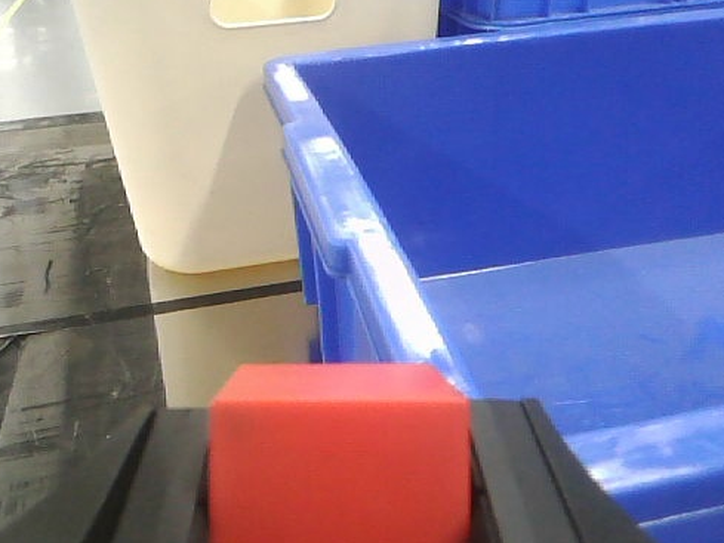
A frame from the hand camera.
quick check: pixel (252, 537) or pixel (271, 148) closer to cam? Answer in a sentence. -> It's pixel (252, 537).
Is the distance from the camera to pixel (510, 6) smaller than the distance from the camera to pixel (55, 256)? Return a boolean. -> True
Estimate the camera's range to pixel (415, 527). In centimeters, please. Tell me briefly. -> About 9.0 centimetres.
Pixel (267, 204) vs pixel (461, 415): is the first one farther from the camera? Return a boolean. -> True
